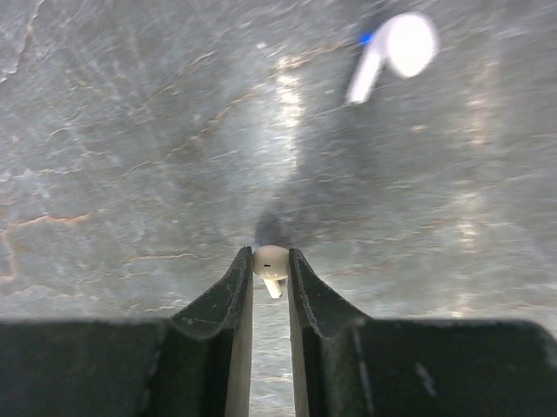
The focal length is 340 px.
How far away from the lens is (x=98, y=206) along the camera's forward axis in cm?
17.9

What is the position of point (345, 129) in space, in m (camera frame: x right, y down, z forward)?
(0.026, -0.030, 0.126)

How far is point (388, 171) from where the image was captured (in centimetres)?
12.9

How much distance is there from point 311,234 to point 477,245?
0.066 meters

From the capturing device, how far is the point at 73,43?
14.1 centimetres

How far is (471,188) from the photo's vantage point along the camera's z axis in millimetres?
123

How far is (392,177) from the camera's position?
5.08 inches

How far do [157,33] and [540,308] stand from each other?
0.187 metres

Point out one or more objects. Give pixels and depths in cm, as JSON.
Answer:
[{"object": "white earbud", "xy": [397, 52], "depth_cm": 10.1}, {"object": "pale earbud", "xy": [269, 258], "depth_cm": 14.8}]

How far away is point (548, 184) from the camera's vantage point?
0.115 metres

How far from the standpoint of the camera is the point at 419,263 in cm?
14.2

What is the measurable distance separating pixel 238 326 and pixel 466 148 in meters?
0.097

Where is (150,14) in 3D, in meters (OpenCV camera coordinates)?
(-0.048, -0.074, 0.127)

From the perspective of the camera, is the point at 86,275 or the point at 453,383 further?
the point at 86,275

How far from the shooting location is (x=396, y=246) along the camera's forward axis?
0.141m

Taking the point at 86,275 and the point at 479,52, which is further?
the point at 86,275

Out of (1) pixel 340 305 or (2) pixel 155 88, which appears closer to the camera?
(1) pixel 340 305

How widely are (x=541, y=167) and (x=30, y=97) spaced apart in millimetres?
215
